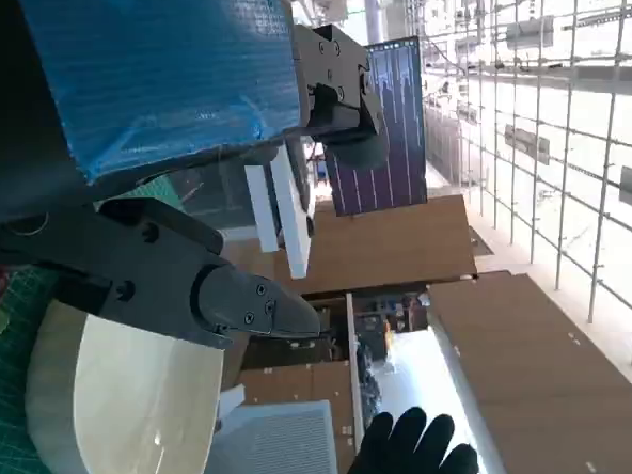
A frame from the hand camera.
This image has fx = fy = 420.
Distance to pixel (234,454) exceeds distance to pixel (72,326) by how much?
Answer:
90.3 cm
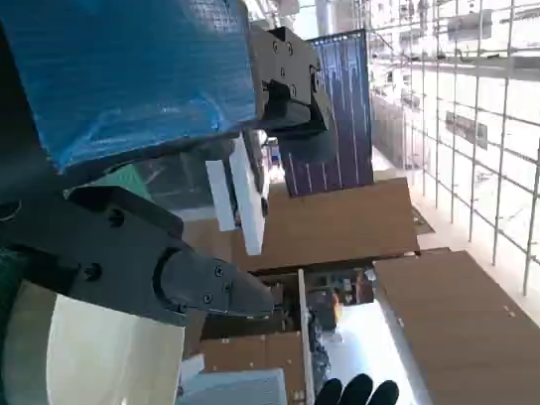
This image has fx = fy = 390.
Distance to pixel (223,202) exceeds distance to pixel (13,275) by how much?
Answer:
114.2 cm
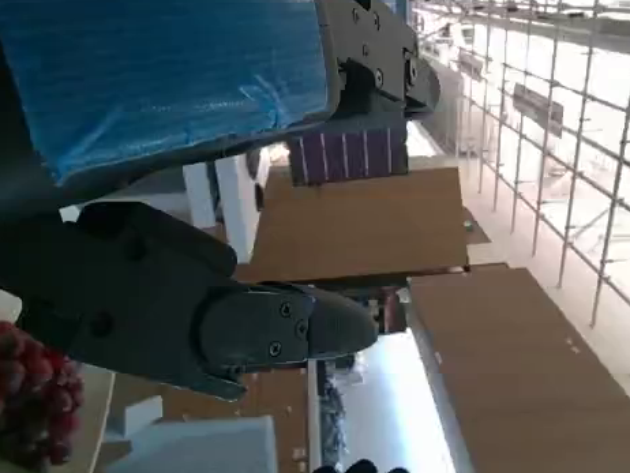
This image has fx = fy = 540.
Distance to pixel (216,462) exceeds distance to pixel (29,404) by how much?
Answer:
79.6 cm
